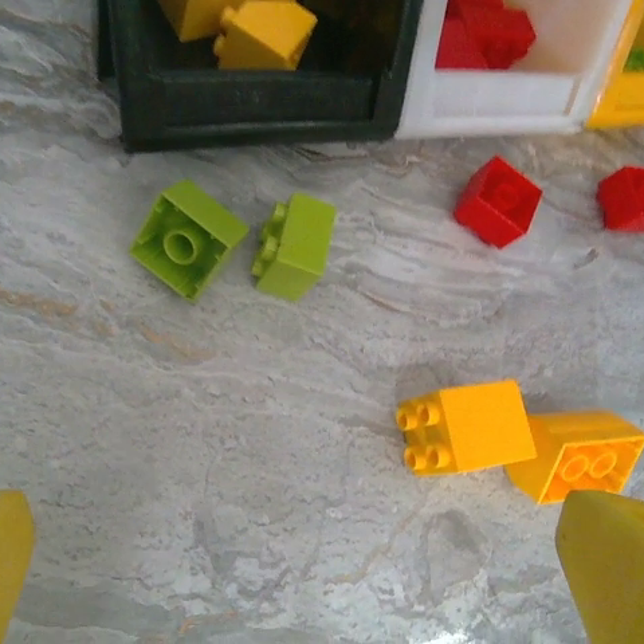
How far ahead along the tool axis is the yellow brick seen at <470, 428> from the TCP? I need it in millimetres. 95 mm
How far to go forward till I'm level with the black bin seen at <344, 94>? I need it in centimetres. 17.0 cm
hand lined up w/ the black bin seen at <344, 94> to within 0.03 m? no
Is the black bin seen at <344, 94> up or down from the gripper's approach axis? up
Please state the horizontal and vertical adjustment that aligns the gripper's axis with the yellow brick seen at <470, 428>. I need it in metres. right by 0.067 m; down by 0.051 m
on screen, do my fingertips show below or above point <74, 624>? above
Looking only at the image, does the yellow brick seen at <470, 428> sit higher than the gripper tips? yes
